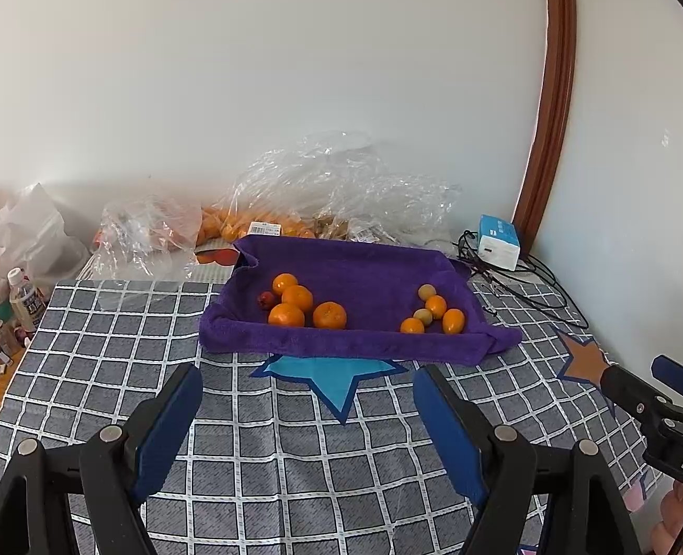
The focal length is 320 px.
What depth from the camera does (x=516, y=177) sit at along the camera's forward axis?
69.6 cm

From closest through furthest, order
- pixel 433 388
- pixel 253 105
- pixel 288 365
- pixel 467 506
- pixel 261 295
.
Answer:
pixel 433 388
pixel 467 506
pixel 288 365
pixel 261 295
pixel 253 105

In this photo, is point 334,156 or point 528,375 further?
point 334,156

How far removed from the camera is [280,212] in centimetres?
56.6

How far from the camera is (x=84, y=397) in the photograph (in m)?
0.240

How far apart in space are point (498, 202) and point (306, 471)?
2.415ft

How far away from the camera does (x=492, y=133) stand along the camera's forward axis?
625 mm

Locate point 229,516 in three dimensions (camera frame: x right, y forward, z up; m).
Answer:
(-0.084, 0.194, -0.192)

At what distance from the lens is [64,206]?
1.673 ft

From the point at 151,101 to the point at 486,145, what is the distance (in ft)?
2.313

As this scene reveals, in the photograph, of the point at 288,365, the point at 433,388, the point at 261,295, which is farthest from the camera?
the point at 261,295

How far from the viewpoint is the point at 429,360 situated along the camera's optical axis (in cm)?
37.7

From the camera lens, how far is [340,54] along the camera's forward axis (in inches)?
19.25

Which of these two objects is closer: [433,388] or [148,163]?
[433,388]

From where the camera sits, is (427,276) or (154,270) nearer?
(154,270)

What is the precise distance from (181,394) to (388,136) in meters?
0.617

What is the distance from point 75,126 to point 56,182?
0.459ft

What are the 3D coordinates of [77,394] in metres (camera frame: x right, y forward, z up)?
(-0.277, 0.239, -0.126)

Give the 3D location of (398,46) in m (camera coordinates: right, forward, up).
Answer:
(0.122, 0.495, 0.440)

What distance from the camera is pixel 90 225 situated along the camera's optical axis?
0.551 meters

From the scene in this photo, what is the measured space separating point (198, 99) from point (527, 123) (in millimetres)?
727

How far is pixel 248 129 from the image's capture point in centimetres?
53.7

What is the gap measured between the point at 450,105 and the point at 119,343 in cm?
71.4
